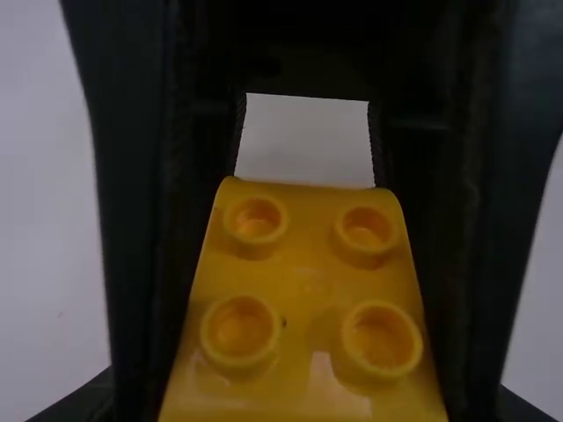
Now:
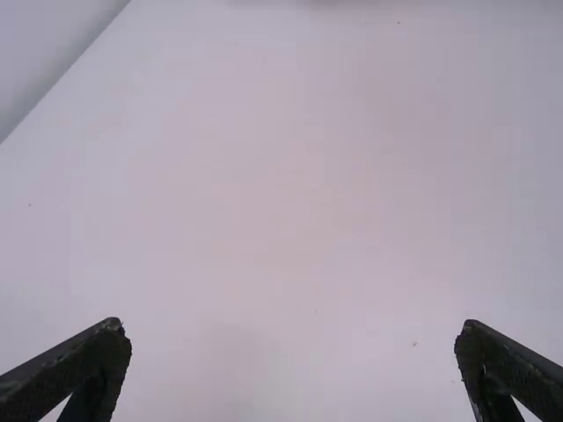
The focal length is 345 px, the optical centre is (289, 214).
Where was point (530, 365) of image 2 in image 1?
on the gripper
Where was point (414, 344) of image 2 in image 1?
out of view
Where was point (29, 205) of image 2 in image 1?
out of view
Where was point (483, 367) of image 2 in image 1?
on the gripper
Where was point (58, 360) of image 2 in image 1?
on the gripper
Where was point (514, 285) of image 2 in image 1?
out of view
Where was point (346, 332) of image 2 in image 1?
out of view
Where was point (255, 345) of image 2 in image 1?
out of view
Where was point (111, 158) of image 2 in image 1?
out of view
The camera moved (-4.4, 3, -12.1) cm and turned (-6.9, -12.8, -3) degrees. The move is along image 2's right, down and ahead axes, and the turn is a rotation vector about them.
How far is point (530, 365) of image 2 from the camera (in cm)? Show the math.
Same point in image 1: it moves with the camera, so can't triangulate
Estimated depth: about 6.7 cm
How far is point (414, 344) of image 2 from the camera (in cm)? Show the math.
Same point in image 1: out of view, so can't triangulate
Estimated depth: about 18.0 cm
